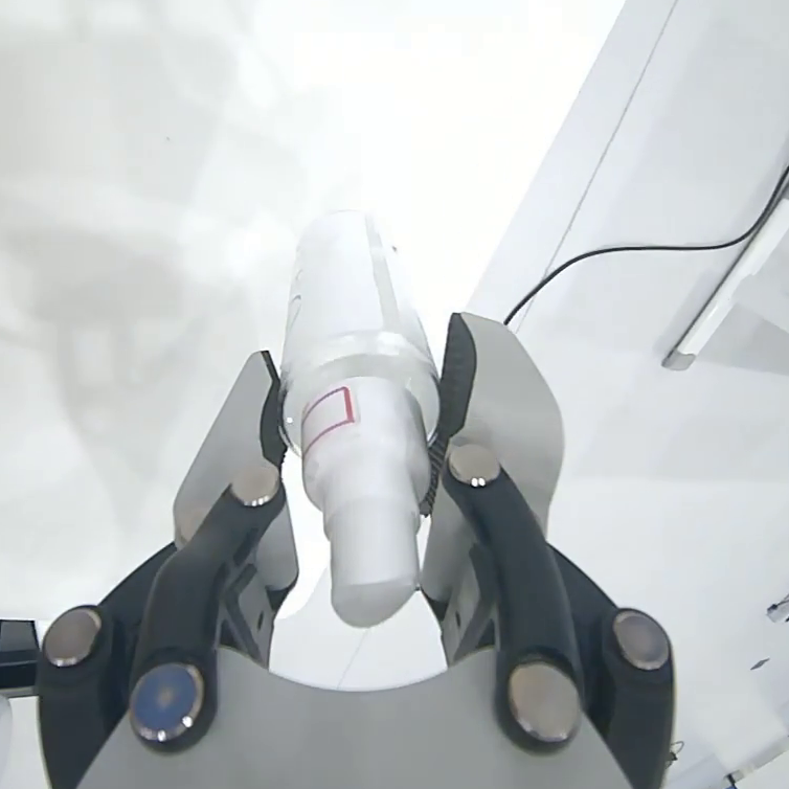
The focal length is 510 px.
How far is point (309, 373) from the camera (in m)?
0.112
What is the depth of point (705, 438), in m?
1.389
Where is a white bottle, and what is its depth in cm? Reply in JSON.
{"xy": [359, 374], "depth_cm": 11.0}
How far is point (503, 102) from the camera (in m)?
0.215
